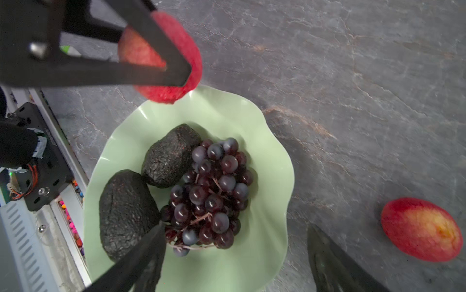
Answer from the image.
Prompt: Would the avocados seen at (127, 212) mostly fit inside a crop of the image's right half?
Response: no

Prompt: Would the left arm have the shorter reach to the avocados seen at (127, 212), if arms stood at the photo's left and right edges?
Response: yes

